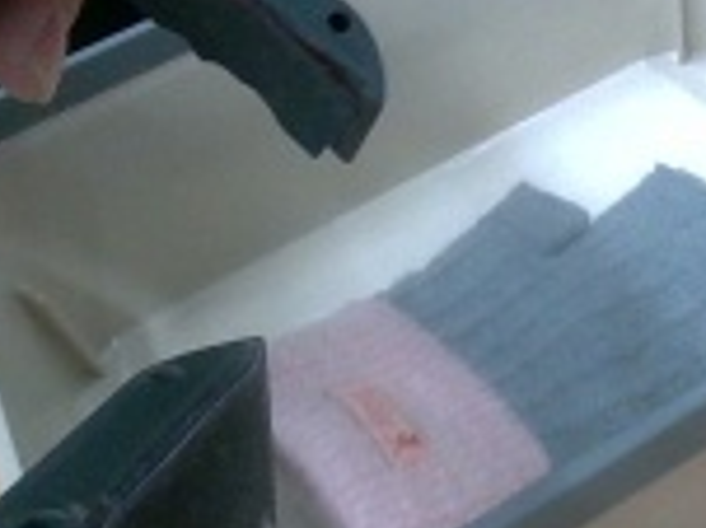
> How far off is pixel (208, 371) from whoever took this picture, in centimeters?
The depth is 9.0 centimeters.
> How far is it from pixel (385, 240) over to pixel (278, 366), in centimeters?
Best guess: 9.5 centimeters.
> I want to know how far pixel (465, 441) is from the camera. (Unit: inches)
Maybe 8.9 inches.
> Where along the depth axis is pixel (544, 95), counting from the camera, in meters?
About 0.357 meters from the camera.
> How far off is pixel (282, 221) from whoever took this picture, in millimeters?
It's roughly 344 millimeters from the lens.
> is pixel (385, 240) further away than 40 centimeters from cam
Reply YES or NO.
NO
